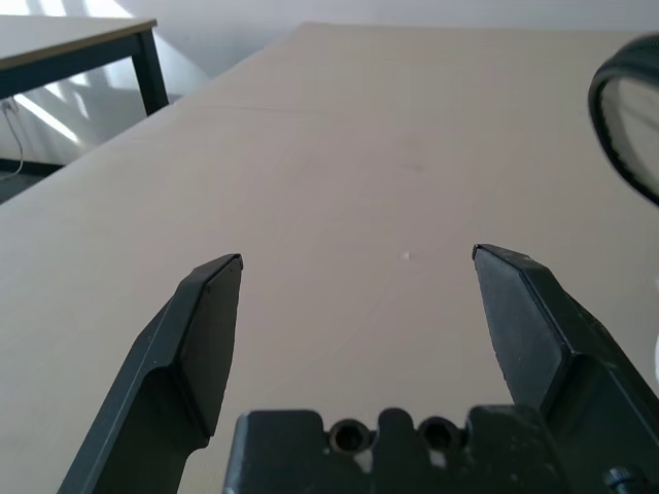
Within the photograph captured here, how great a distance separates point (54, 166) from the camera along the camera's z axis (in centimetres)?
205.1

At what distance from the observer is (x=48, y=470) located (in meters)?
0.137

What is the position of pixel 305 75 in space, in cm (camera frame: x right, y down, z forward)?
(-3.6, -24.5, 57.9)

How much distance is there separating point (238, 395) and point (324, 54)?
2.186ft

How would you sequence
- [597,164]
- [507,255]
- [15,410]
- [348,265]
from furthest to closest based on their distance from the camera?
1. [597,164]
2. [348,265]
3. [15,410]
4. [507,255]

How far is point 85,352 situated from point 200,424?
0.125 m

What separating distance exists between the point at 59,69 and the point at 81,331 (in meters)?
0.952

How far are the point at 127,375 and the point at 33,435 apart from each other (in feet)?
0.368

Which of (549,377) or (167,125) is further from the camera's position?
(167,125)

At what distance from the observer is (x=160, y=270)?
227 millimetres

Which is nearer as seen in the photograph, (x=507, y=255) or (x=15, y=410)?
(x=507, y=255)

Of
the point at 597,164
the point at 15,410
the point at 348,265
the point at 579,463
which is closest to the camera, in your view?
the point at 579,463

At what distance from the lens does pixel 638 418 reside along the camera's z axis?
2.54 inches

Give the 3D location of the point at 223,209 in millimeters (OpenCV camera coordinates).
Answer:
(-73, -27, 281)

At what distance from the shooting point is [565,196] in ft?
1.009

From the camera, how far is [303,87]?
53.0 centimetres

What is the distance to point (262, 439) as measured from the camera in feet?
0.203

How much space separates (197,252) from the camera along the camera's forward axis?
240mm

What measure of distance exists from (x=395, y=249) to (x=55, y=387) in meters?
0.181

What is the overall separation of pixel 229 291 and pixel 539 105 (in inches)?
19.38

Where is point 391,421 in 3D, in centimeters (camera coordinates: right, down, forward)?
(1.0, 2.7, 6.3)

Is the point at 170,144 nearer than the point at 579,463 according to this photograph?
No

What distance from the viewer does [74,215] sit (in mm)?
272
